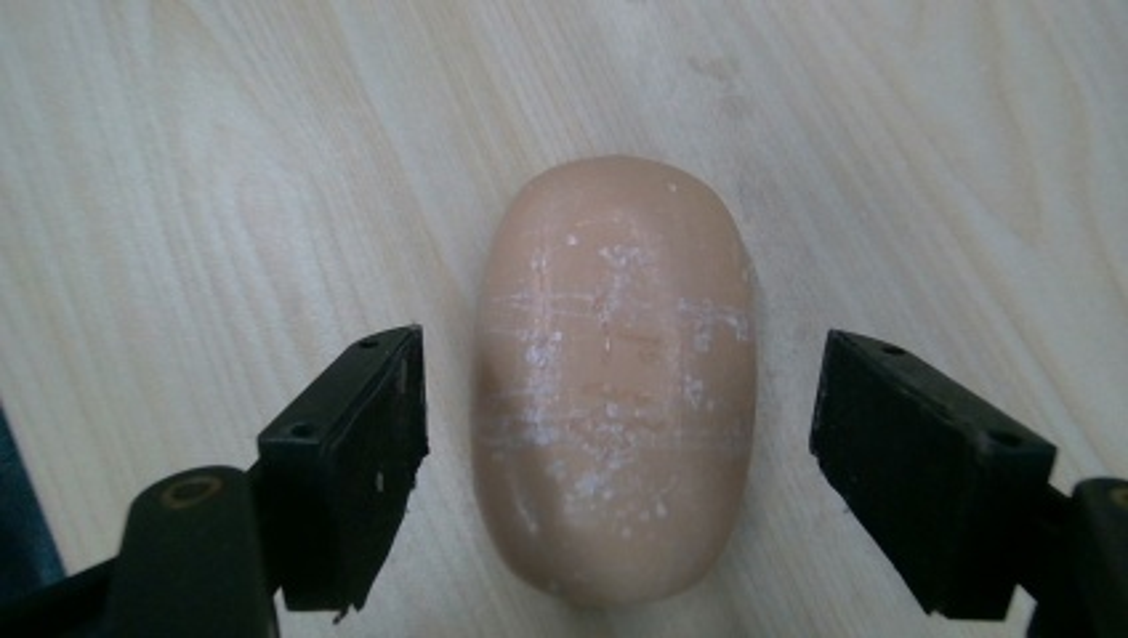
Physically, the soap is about 93 mm in length.
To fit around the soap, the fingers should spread 58 mm.
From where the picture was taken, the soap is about 112 mm away.
